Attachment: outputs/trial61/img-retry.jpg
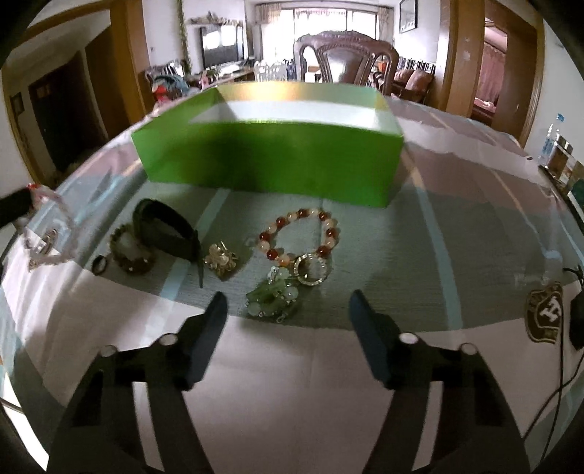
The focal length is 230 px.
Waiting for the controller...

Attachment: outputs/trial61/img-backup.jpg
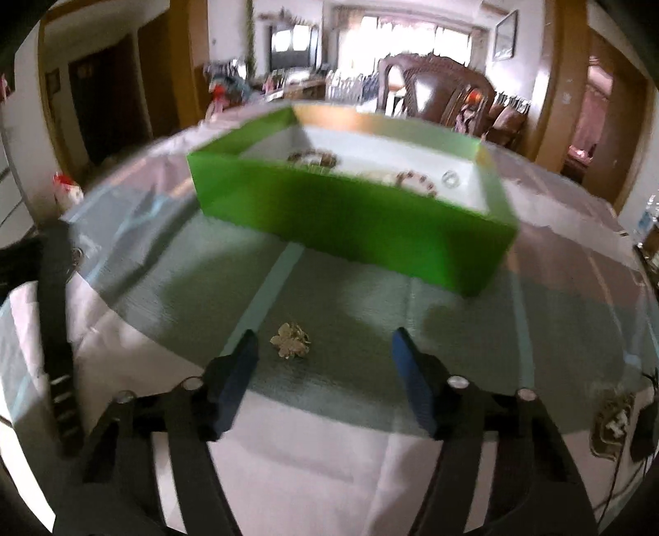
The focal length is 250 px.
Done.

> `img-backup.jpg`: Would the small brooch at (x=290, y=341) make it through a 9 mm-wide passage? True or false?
False.
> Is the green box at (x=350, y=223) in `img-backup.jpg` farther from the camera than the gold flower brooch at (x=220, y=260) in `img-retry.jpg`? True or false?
True.
